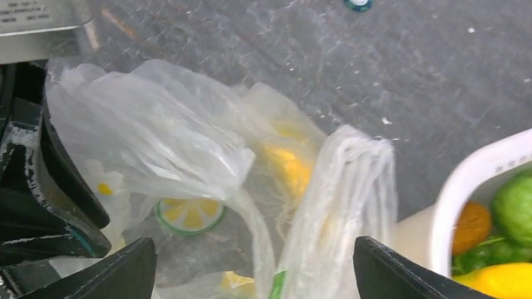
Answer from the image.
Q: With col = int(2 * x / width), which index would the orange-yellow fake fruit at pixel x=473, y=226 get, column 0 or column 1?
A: Column 1.
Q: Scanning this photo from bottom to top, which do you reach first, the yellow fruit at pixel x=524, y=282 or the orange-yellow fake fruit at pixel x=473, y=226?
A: The yellow fruit.
